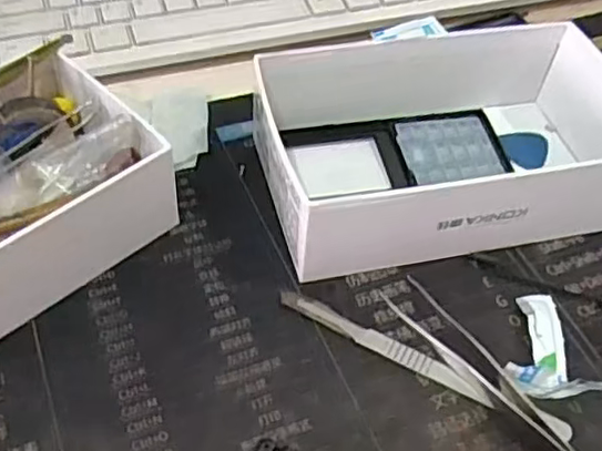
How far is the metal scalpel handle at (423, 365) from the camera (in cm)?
30.2
